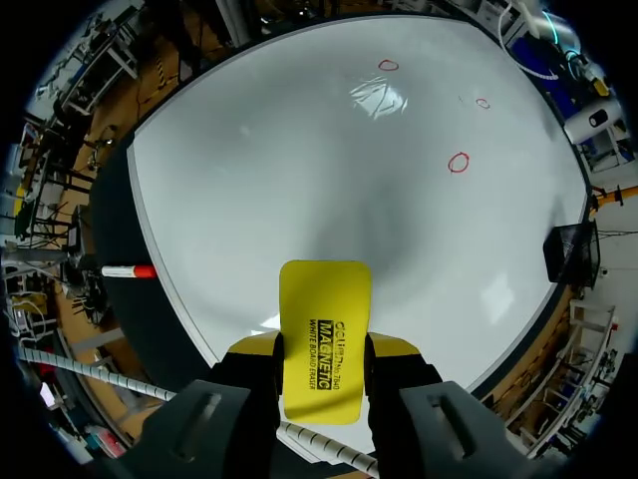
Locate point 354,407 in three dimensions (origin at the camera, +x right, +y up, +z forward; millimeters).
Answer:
(18, -97, 96)

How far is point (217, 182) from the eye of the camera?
0.631ft

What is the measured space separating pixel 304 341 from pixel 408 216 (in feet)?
0.486

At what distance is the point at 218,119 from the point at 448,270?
0.307m

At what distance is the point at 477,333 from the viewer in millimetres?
183

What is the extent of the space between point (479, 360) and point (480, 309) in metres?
0.075

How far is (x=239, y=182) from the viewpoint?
0.630 ft

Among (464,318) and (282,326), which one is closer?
(282,326)

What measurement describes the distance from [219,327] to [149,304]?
114mm

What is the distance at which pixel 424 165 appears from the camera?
19.1 centimetres

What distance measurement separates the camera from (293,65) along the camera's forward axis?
0.651ft

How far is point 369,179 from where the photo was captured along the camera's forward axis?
191mm

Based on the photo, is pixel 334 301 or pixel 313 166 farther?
pixel 313 166

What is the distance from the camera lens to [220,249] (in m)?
0.189

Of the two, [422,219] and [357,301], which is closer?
[357,301]

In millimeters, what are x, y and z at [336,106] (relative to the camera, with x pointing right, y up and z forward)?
(14, 151, 195)

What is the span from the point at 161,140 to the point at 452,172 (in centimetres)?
36.7

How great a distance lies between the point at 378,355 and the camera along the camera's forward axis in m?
0.081

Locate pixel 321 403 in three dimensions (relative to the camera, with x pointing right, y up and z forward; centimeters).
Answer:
(-0.1, -9.3, 9.7)

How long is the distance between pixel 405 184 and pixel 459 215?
0.069m

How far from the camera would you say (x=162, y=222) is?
19.1 cm
